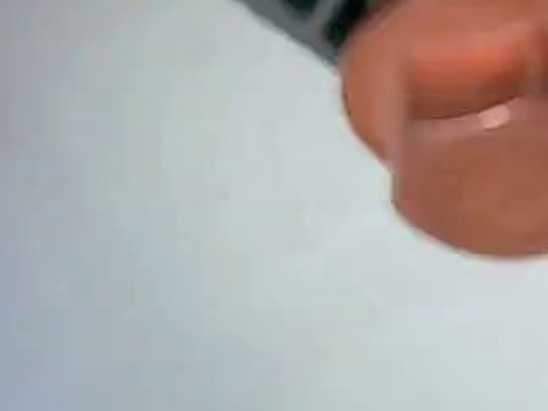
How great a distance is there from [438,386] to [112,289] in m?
0.14

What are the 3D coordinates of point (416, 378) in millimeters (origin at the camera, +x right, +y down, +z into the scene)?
(57, 69, 294)

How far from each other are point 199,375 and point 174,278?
0.140 ft

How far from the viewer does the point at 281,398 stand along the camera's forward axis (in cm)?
30.4

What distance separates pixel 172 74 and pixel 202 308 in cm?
10.3

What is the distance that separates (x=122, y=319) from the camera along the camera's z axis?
0.33m

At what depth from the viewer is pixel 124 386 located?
12.55 inches

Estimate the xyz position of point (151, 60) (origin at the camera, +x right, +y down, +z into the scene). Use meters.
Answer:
(-0.053, -0.063, 0.338)

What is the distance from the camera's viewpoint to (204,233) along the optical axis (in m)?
0.32

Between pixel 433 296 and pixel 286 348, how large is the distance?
0.06 meters

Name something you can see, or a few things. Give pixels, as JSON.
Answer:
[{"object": "copper hex-head bolt", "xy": [512, 111]}]

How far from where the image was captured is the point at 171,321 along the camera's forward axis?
320 mm

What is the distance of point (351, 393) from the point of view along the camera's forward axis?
0.30 meters

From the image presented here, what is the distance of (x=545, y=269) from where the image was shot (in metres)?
0.29

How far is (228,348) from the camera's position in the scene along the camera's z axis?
31.3 cm
